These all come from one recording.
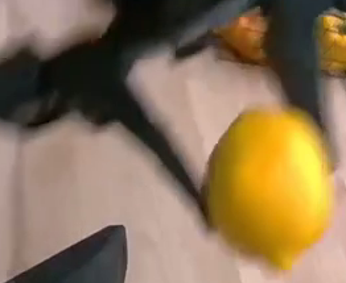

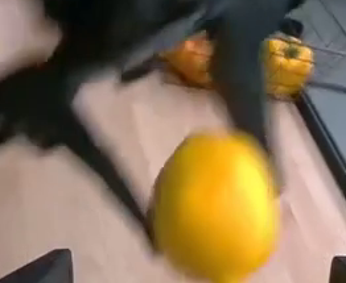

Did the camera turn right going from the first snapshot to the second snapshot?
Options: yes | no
yes
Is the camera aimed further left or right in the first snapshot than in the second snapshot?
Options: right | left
left
